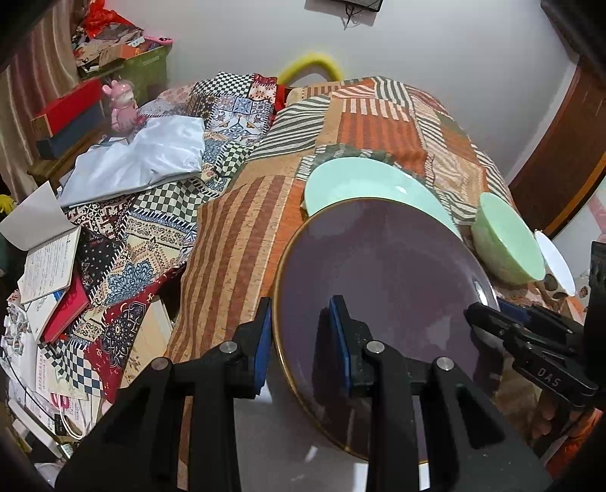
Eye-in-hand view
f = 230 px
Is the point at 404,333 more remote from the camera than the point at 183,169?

no

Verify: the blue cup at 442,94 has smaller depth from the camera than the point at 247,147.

not visible

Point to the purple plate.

383,273

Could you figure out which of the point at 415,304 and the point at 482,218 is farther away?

the point at 482,218

